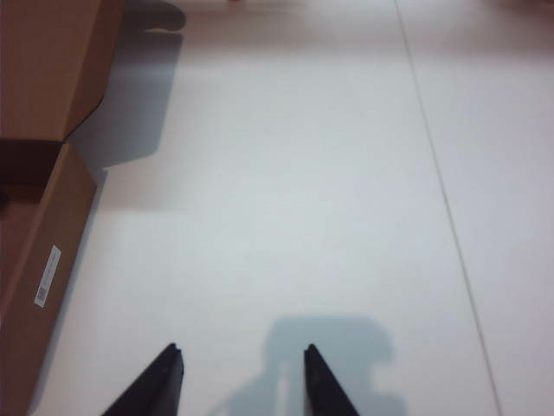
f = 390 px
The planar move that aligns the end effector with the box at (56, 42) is eight inches left and one inch up.
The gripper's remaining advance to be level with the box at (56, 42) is twelve inches.
